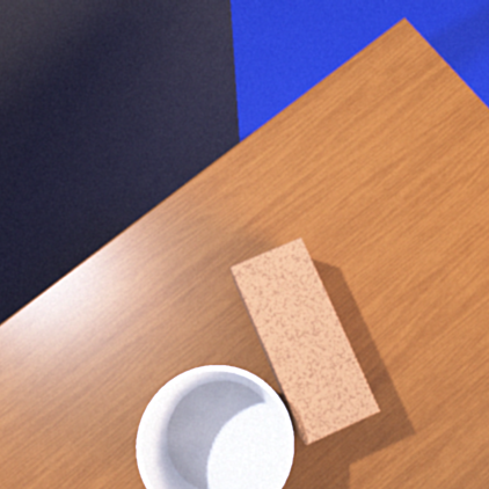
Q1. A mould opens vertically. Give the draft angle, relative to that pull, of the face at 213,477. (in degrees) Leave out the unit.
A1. 90

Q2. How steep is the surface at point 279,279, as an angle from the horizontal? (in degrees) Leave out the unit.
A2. 0

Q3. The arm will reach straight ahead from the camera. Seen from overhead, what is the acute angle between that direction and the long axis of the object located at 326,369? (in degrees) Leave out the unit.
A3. 18

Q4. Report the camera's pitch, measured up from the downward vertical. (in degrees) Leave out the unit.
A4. 14

